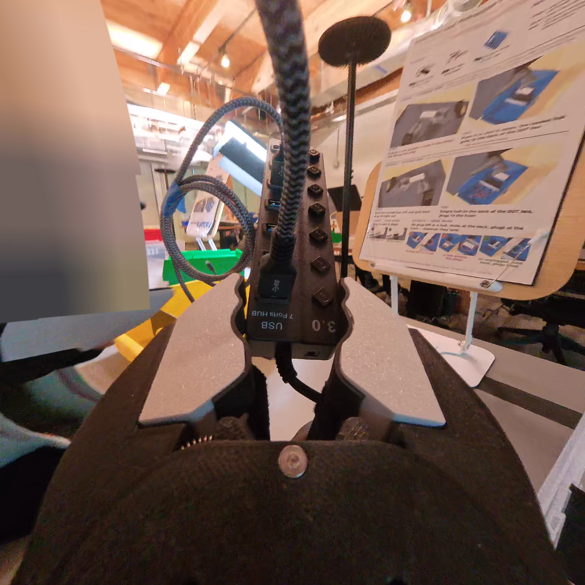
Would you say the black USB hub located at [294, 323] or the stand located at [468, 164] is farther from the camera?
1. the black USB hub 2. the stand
2
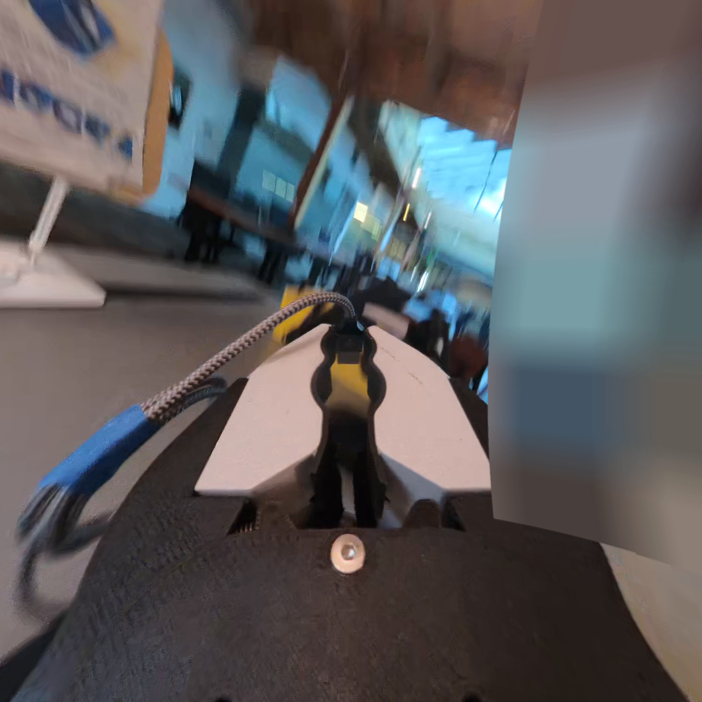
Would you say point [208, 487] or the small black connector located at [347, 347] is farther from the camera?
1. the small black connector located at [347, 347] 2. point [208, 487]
1
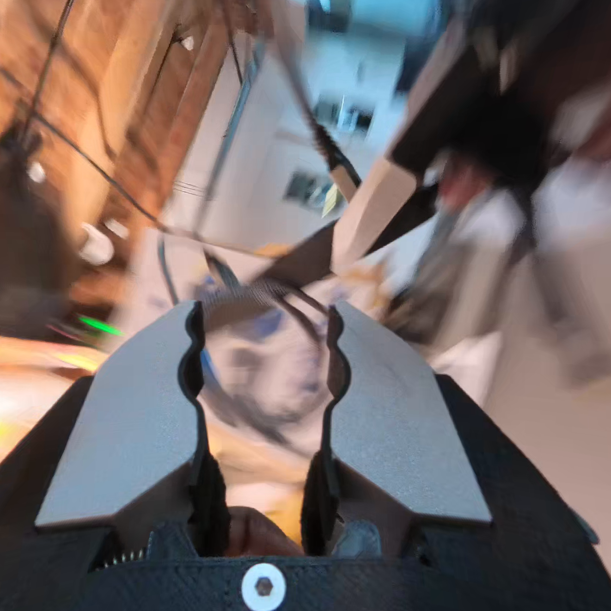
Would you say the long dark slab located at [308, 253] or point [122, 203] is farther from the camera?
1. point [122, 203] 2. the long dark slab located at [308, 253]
1
